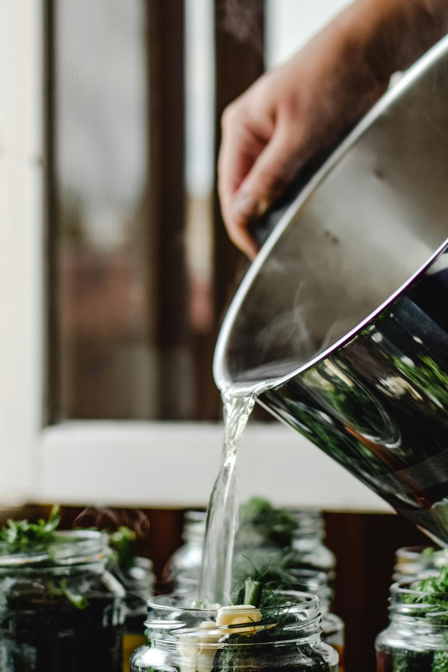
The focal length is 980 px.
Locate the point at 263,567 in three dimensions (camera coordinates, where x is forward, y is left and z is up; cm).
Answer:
(71, -3, -17)

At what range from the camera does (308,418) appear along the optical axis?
58cm

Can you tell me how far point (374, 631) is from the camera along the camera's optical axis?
104 cm

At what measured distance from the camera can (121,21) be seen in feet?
4.61

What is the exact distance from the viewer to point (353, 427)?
0.56 metres

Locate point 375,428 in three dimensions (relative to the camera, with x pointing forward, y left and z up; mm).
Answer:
(547, -86, -52)

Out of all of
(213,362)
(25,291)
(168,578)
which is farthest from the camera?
(25,291)

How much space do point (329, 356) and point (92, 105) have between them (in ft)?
3.27

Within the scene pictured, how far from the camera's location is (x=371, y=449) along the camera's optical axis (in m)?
0.57

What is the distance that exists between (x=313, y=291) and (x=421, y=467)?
0.25 m

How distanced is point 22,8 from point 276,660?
3.61ft

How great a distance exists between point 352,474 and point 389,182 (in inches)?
10.5

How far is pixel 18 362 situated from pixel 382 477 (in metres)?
0.87

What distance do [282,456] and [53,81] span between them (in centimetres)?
66

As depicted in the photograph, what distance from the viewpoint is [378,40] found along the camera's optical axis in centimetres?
79

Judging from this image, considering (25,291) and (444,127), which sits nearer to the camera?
(444,127)

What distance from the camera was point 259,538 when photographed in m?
0.81

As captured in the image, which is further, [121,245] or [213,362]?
[121,245]

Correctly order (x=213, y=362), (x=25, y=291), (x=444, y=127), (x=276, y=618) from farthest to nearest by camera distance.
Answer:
(x=25, y=291)
(x=213, y=362)
(x=444, y=127)
(x=276, y=618)

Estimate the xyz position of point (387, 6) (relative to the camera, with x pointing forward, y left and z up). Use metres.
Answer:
(0.77, -0.13, 0.26)

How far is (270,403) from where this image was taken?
59 cm

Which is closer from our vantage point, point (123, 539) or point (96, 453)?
point (123, 539)

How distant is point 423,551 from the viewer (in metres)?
0.77
